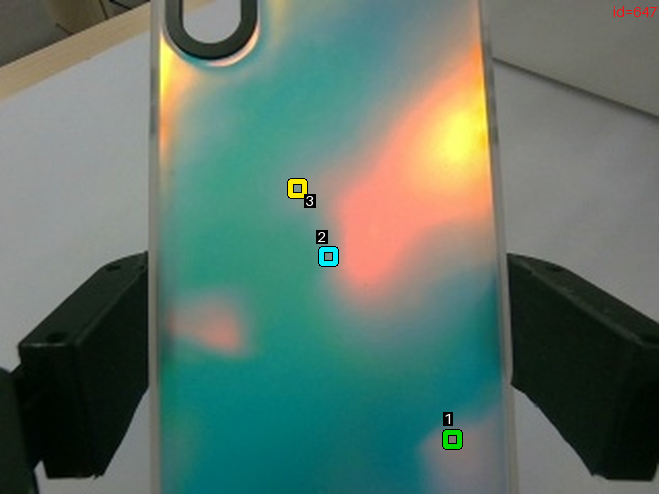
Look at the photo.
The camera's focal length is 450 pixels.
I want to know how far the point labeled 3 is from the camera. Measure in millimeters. 81 mm, roughly.
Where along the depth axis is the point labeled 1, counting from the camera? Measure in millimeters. Roughly 86 mm.
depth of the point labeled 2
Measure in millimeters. The camera is 81 mm from the point labeled 2.
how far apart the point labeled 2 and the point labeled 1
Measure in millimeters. Roughly 42 mm.
